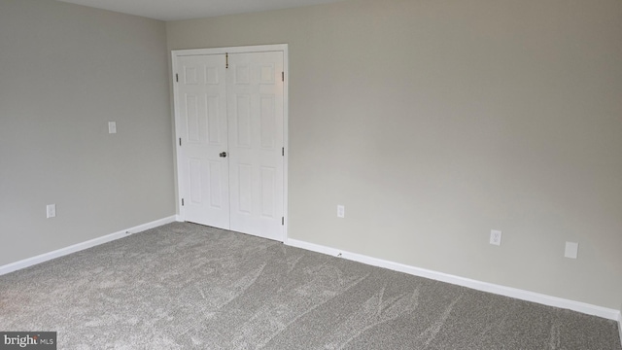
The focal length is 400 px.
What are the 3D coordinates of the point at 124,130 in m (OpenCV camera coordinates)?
(-1.94, -0.46, 4.16)

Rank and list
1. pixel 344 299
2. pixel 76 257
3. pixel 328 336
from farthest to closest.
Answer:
1. pixel 76 257
2. pixel 344 299
3. pixel 328 336

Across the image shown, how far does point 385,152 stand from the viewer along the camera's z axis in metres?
3.43

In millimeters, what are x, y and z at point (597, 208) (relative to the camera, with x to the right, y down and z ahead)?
(1955, 229, 2729)

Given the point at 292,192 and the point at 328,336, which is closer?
the point at 328,336

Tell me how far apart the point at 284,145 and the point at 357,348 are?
2122mm

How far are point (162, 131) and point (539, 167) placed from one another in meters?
3.78

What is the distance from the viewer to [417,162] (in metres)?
3.30

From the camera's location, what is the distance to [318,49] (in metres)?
3.61

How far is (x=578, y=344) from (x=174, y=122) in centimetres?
423

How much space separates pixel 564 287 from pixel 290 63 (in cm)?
290

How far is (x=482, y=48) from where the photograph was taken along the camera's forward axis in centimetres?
293

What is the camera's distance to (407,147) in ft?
10.9

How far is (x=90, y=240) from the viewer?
13.0ft

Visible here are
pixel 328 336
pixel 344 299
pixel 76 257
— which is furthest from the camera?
pixel 76 257

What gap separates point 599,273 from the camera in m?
2.79

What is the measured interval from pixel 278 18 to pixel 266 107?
2.74 ft

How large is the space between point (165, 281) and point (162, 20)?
2841mm

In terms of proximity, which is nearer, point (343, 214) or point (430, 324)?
point (430, 324)

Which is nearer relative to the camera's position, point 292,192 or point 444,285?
point 444,285

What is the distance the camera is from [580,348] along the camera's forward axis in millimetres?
2414

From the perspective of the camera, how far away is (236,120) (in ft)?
13.8

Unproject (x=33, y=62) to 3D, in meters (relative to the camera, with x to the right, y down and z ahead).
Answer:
(-2.32, -0.94, 3.34)
